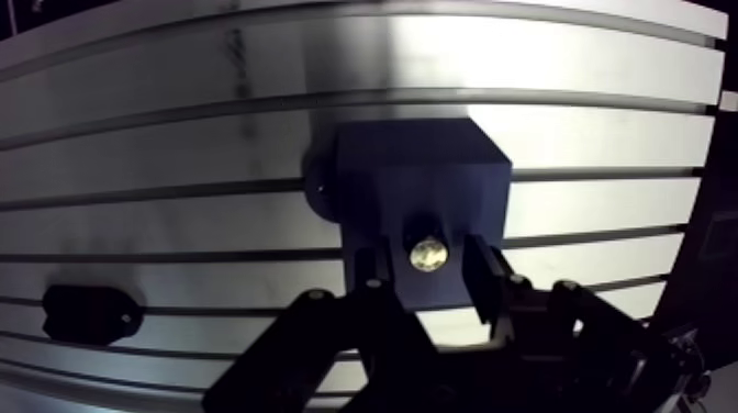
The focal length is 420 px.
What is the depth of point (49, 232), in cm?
26.5
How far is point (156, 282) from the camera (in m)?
0.286
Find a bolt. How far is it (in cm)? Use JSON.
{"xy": [428, 255], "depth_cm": 17.9}
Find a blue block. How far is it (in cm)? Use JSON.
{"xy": [417, 176], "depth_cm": 17.0}
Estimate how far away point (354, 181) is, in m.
0.172
